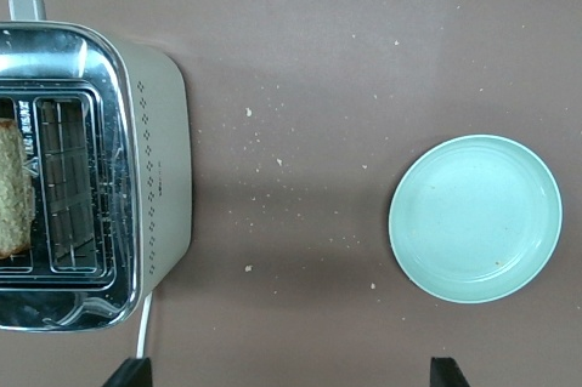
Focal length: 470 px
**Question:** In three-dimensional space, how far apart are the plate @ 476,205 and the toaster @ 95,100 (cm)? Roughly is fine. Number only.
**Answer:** 41

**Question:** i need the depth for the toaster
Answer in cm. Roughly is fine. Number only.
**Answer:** 35

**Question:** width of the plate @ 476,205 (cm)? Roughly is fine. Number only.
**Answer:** 20

